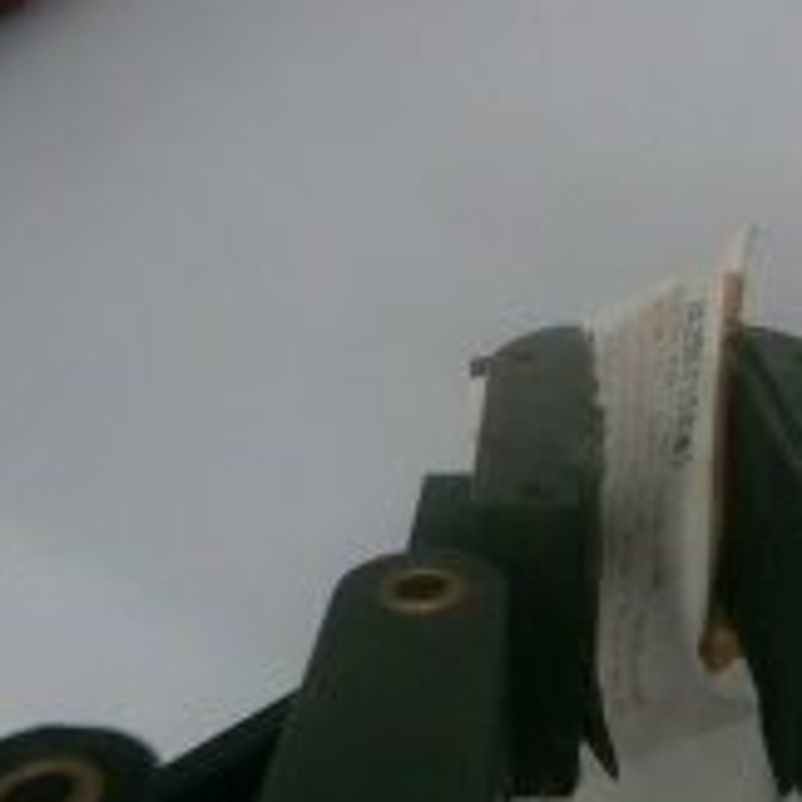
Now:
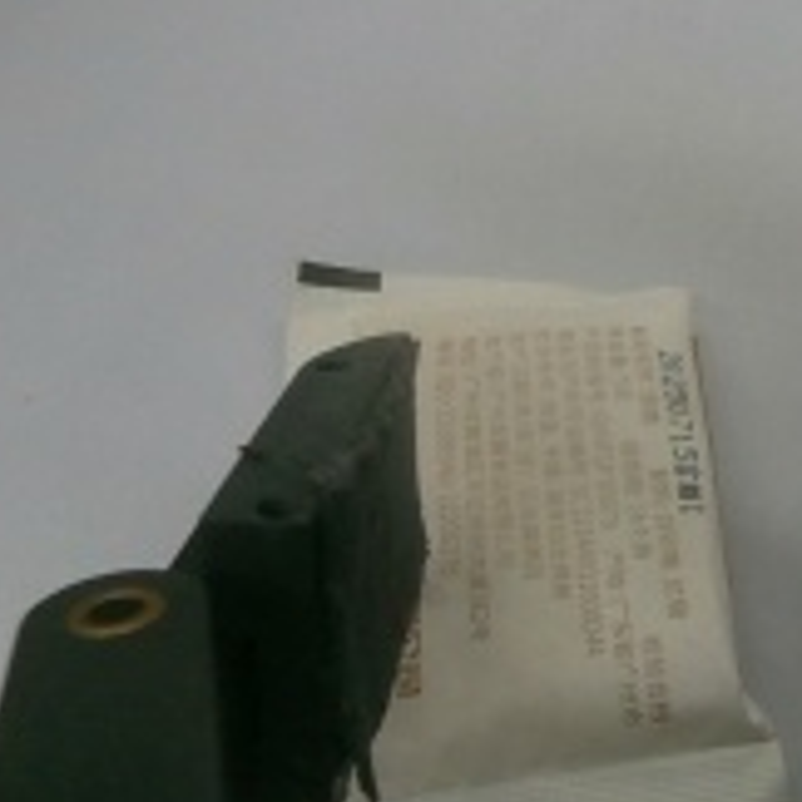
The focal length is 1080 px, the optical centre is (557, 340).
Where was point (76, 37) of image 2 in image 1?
[310, 80]
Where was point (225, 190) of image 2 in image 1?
[441, 243]
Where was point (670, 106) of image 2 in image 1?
out of view
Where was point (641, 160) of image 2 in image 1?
out of view
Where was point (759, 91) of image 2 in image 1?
out of view
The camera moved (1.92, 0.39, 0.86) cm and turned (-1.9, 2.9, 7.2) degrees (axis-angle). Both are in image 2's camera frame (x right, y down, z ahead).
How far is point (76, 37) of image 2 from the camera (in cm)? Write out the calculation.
Match in image 1: (310, 80)
Lens distortion: small
Corrected for the turn = (310, 80) rotated by (1.9, -2.9, -7.2) degrees = (216, 75)
Parallax in x = 216 − 76 = 140 px
Pixels from centre = 216 − 557 = -341 px
Depth = (focal length × move right − pixels from centre × move ahead) ÷ parallax = (1080 × 1.92 − (-341) × 0.86) ÷ 140 = (2073.6 − (-293.26)) ÷ 140 = 2366.86 ÷ 140 = 16.9 cm
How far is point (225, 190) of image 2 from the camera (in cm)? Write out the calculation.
Match in image 1: (441, 243)
Lens distortion: small
Corrected for the turn = (441, 243) rotated by (1.9, -2.9, -7.2) degrees = (371, 225)
Parallax in x = 371 − 225 = 146 px
Pixels from centre = 371 − 557 = -186 px
Depth = (focal length × move right − pixels from centre × move ahead) ÷ parallax = (1080 × 1.92 − (-186) × 0.86) ÷ 146 = (2073.6 − (-159.96)) ÷ 146 = 2233.56 ÷ 146 = 15.3 cm
